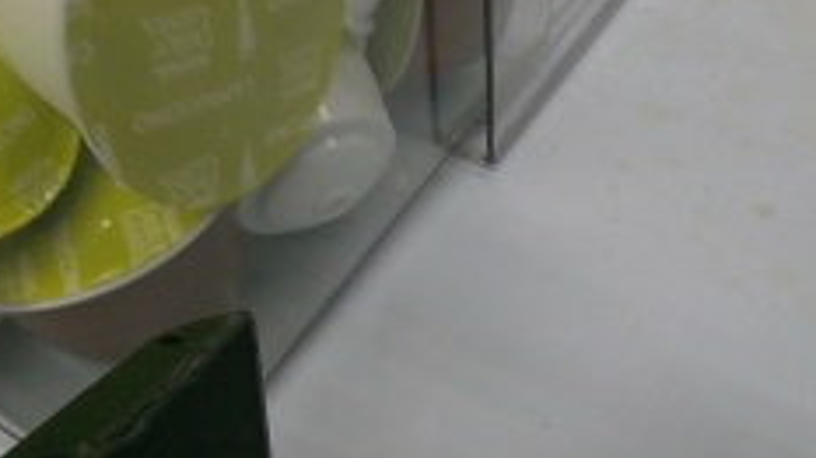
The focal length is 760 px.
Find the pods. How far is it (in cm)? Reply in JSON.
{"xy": [201, 50], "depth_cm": 10.3}
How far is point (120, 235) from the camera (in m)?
0.117
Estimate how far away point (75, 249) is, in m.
0.115
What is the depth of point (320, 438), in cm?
15.3
